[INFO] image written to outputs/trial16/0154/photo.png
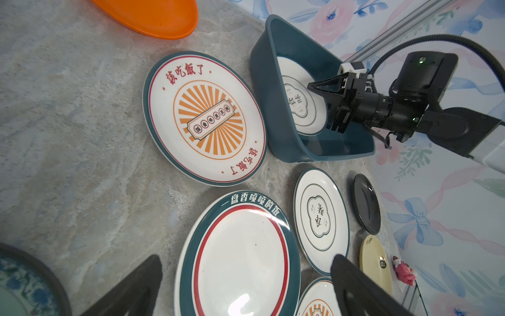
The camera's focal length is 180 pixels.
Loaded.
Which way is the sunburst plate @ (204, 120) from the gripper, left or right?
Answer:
left
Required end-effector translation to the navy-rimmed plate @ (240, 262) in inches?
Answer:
0.4 to the left, 4.8 down and 3.3 forward
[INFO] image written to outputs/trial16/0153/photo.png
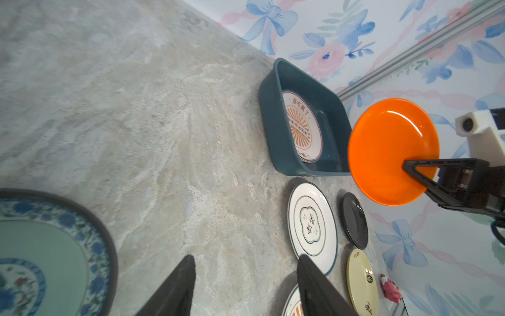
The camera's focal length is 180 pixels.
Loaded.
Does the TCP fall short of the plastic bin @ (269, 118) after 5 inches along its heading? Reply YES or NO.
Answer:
YES
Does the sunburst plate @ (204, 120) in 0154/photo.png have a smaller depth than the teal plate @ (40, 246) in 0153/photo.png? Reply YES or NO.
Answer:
NO
